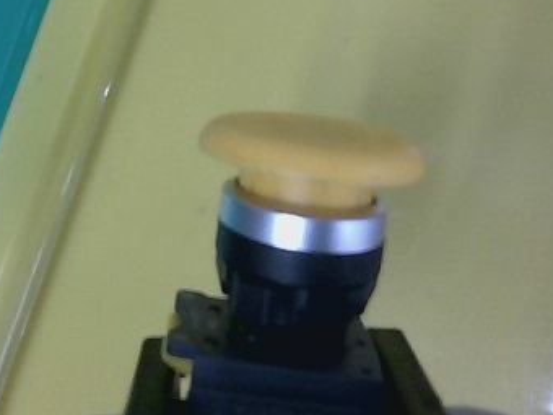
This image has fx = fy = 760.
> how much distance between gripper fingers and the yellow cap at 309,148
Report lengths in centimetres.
~5.7cm
